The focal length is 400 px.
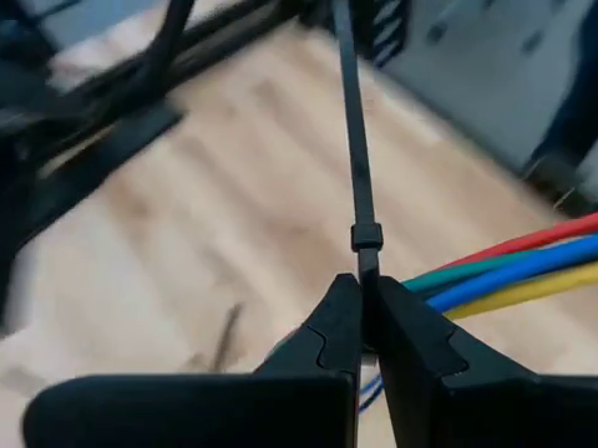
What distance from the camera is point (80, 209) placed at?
1.584 feet

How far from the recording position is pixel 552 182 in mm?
368

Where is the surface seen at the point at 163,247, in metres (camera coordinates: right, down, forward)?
(-0.142, 0.025, 0.444)

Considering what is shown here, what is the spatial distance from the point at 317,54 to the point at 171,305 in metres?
0.38

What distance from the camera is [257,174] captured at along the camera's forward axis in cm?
47.2

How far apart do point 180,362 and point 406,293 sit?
0.34 metres

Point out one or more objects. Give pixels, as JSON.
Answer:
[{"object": "ziptie", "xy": [360, 188]}, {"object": "cables", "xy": [571, 250]}]

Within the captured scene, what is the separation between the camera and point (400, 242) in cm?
40.8

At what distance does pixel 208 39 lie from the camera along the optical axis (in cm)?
57.2

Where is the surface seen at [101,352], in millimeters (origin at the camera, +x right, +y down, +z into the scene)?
(-186, 123, 399)

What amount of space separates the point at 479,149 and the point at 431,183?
0.07 m

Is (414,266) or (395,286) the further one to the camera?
(414,266)

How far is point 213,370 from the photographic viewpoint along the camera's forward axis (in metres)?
0.38

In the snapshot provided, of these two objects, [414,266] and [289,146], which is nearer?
[414,266]

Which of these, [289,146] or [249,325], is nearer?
[249,325]

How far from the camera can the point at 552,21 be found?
1.63m

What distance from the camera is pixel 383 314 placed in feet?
0.29

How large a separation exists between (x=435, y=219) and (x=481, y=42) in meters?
1.55
